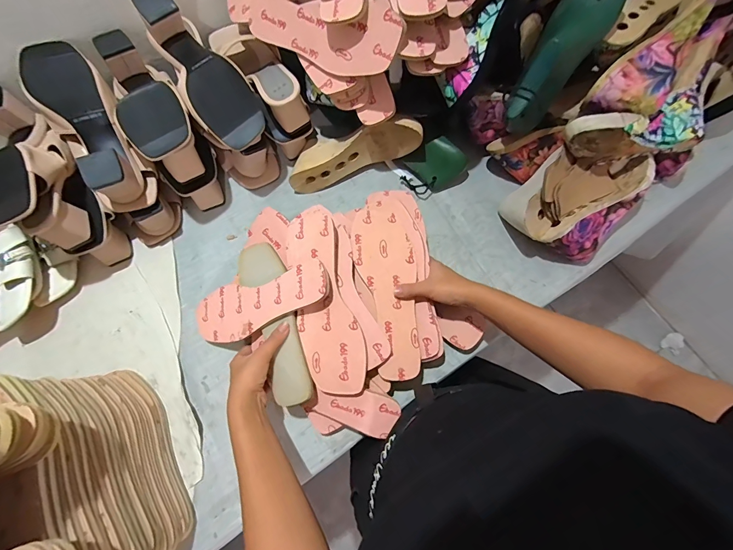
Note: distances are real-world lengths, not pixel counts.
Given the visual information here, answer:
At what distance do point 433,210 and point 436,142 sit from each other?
111 mm

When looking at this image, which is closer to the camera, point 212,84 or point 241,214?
point 212,84

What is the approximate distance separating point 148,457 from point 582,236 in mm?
672

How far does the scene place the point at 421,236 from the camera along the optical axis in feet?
1.73

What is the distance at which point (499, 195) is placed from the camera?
637 millimetres

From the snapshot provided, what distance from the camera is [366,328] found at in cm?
48.3

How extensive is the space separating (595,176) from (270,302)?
553mm

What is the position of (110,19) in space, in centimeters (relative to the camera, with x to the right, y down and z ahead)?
(-37.7, -37.7, 52.7)

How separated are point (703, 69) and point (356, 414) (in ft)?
2.49

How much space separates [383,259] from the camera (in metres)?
0.51

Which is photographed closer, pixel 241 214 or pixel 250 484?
pixel 250 484

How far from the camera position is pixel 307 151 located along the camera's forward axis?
0.61m

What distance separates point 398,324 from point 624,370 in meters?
0.26

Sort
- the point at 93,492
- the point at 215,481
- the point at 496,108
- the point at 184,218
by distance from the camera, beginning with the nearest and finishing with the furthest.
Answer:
the point at 93,492
the point at 215,481
the point at 496,108
the point at 184,218

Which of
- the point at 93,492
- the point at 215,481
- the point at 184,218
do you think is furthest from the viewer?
the point at 184,218

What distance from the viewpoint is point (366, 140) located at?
0.59 m

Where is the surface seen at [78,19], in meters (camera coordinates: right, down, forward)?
(-0.407, -0.362, 0.506)

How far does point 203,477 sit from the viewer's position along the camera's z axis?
1.636 ft

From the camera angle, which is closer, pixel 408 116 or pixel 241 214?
pixel 408 116

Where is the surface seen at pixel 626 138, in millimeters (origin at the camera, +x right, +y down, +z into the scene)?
(369, -194, 508)

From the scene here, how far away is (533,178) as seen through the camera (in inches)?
22.37

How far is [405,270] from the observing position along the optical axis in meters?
0.51

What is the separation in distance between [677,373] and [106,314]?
752 millimetres
